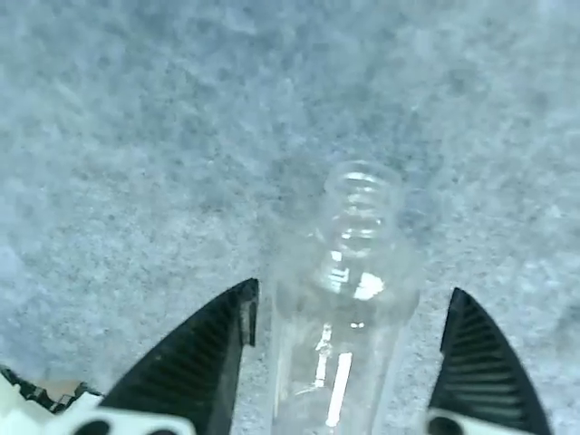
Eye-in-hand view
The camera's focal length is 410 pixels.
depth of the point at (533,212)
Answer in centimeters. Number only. 12.0
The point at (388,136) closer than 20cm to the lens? yes
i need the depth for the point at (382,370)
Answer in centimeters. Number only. 15.3
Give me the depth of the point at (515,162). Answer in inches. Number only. 4.5
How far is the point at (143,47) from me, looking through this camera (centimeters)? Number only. 11.3
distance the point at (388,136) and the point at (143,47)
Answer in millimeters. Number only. 72
